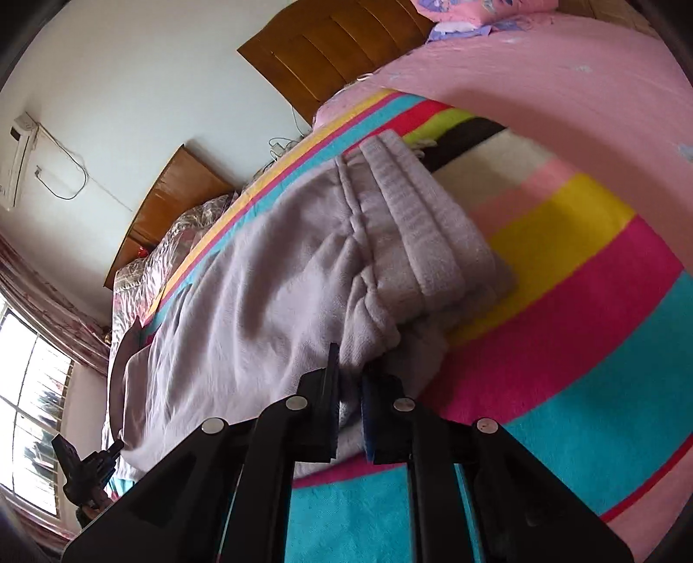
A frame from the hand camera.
For this image, is pixel column 266, row 140 less than 0.7 meters away from the camera? Reply YES or NO.
NO.
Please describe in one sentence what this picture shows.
A black gripper is positioned at a folded lilac garment lying on a multicoloured striped cover, with beds, a curtained window and a pale wall in the background.
Is pixel column 335, row 481 farther from the camera than pixel column 239, row 341, or is it the other way around? Tell me briefly.
Pixel column 239, row 341 is further away.
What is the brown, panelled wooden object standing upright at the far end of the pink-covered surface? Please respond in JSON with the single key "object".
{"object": "headboard"}
Estimate the distance from the camera to the lilac fleece pants at pixel column 269, row 277. Answer in m. Use a full sentence.
The camera is 0.181 meters from the lilac fleece pants at pixel column 269, row 277.
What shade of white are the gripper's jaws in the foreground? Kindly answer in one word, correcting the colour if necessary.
Black
